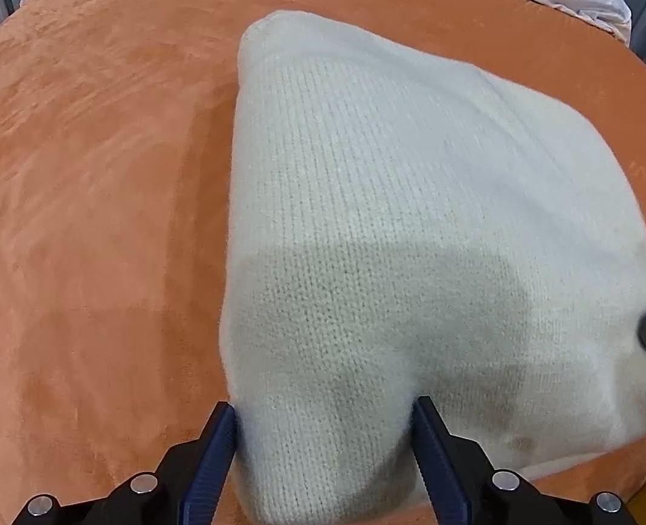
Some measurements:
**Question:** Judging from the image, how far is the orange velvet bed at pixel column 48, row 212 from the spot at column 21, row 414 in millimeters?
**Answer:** approx. 128 mm

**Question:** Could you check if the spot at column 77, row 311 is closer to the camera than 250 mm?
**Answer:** yes

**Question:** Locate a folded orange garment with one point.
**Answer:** The camera can't see the folded orange garment from here.

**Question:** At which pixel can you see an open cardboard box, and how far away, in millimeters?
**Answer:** The camera can't see the open cardboard box from here.

